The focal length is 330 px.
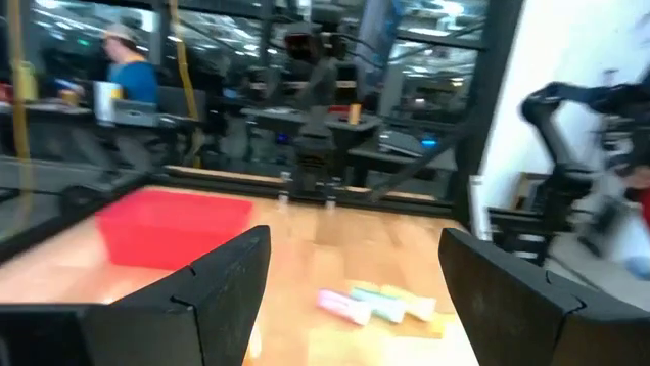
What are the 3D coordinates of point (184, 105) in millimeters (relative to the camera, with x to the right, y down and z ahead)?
(-947, -520, 2231)

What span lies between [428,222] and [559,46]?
2.121 m

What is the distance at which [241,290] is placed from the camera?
0.269 ft

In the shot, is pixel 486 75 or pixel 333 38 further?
pixel 486 75

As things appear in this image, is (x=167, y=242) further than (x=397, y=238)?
No

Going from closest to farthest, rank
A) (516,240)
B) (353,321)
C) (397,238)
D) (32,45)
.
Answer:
(353,321), (397,238), (516,240), (32,45)

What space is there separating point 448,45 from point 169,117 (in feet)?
8.698

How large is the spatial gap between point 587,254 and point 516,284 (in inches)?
105.64

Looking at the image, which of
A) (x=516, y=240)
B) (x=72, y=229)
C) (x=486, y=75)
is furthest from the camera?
(x=516, y=240)

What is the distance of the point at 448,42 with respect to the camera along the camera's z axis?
3.248 meters

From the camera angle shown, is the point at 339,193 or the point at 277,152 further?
the point at 277,152

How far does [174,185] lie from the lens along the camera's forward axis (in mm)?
739

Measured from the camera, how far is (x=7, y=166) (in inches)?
114.23

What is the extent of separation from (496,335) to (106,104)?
2191mm

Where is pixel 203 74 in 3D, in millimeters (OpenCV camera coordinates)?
(-1146, -1030, 3136)

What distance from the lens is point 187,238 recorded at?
0.413 meters

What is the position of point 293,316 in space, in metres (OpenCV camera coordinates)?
(-0.036, 0.154, 0.380)

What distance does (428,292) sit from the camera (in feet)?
1.513

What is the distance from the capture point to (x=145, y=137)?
6.346 feet

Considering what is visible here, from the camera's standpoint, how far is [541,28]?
6.774 feet

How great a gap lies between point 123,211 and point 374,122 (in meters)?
1.040

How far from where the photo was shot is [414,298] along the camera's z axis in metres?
0.405

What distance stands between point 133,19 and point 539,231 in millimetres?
3462
